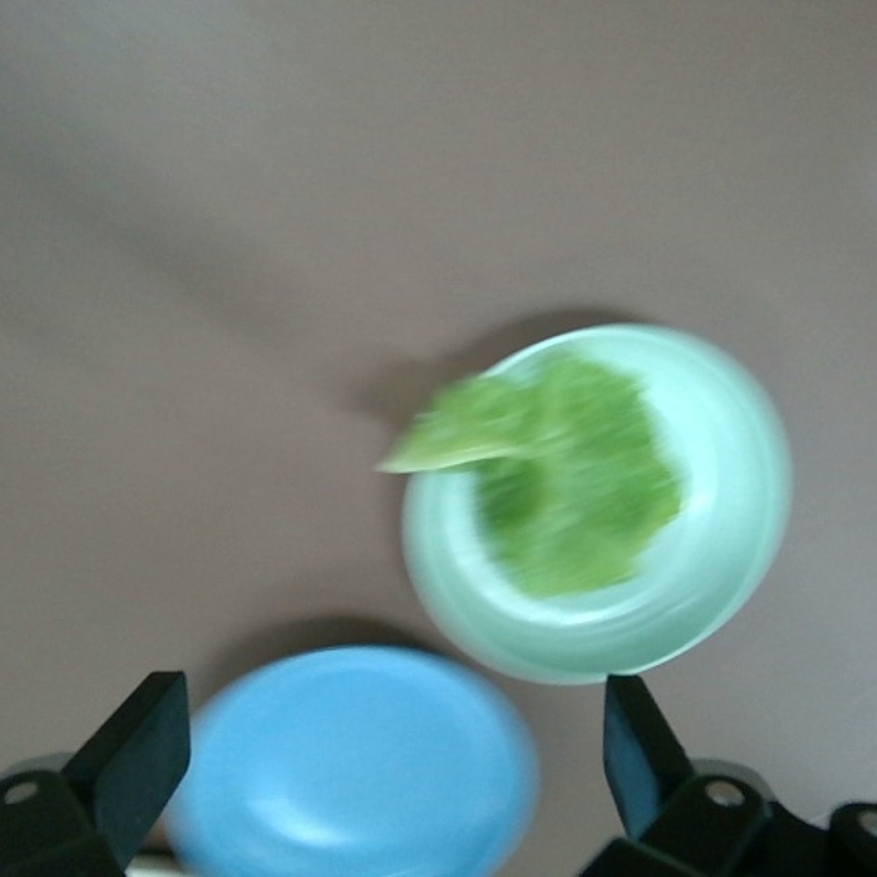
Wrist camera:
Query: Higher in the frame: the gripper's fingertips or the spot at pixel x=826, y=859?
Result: The gripper's fingertips.
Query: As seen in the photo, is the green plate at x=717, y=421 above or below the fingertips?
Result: Above.
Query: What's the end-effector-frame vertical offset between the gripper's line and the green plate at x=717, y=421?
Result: 5.7 cm up.
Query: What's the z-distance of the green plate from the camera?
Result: 37.8 cm.
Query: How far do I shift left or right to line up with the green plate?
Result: 15.8 cm to the right.
